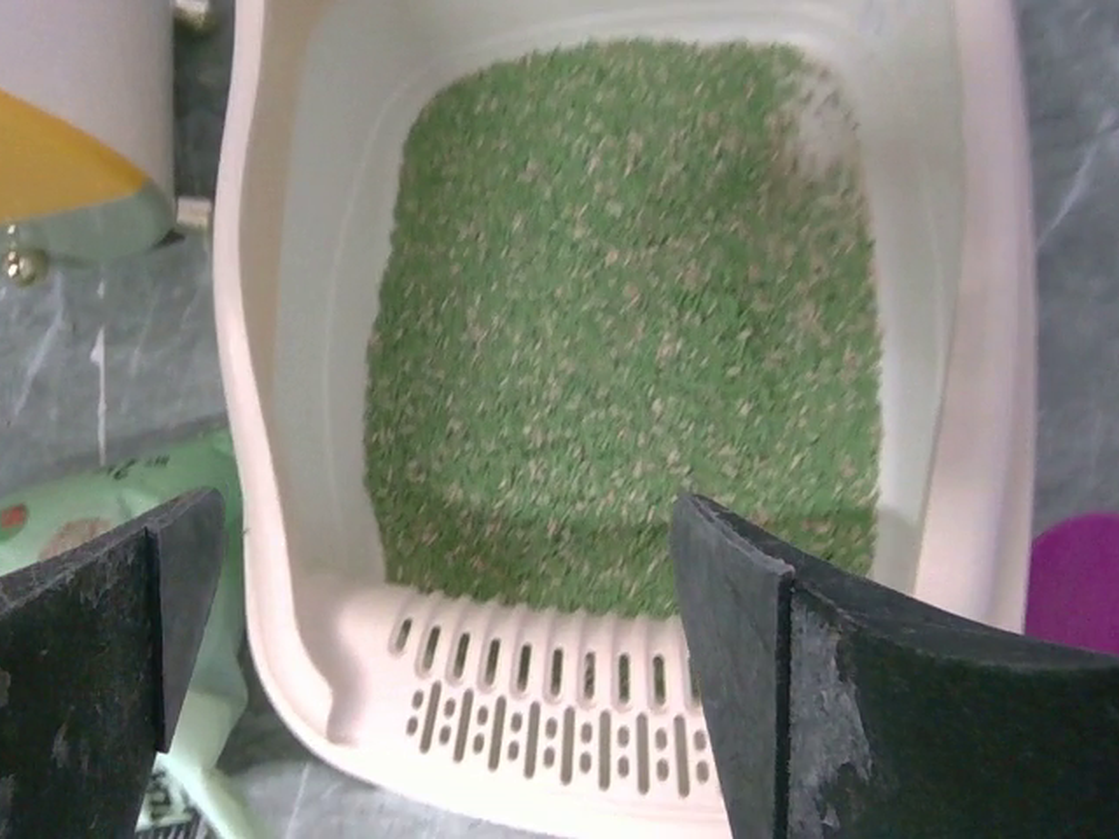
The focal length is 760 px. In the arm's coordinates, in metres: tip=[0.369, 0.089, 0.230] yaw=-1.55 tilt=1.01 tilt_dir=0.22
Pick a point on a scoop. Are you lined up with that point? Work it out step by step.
Scoop: pixel (1114, 593)
Spot straight below the gripper: (606, 505)
Error right in the picture ≈ 0.176 m
Error up in the picture ≈ -0.030 m
Picture right, in the arm's axes = (cos(yaw), sin(yaw)) = (cos(-1.55), sin(-1.55)) = (0.021, -1.000)
Picture up, in the arm's axes = (-sin(yaw), cos(yaw)) = (1.000, 0.021)
Move = error right × picture right + error up × picture up = 0.176 × (0.021, -1.000) + (-0.030) × (1.000, 0.021) = (-0.026, -0.177) m
Goal = tip + move = (0.369, 0.089) + (-0.026, -0.177) = (0.343, -0.088) m
Length of the move = √((-0.026)² + (-0.177)²) = 0.179 m
Lined up (within 0.02 m)? 0.179 ≥ 0.02, so no
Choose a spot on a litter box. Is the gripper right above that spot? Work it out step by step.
Litter box: pixel (511, 712)
Spot straight below the gripper: (606, 505)
Error right in the picture ≈ -0.025 m
Error up in the picture ≈ -0.074 m
Picture right, in the arm's axes = (cos(yaw), sin(yaw)) = (cos(-1.55), sin(-1.55)) = (0.021, -1.000)
Picture up, in the arm's axes = (-sin(yaw), cos(yaw)) = (1.000, 0.021)
Move = error right × picture right + error up × picture up = -0.025 × (0.021, -1.000) + (-0.074) × (1.000, 0.021) = (-0.075, 0.023) m
Goal = tip + move = (0.369, 0.089) + (-0.075, 0.023) = (0.294, 0.112) m
Length of the move = √((-0.075)² + 0.023²) = 0.078 m
Lined up (within 0.02 m)? 0.078 ≥ 0.02, so no
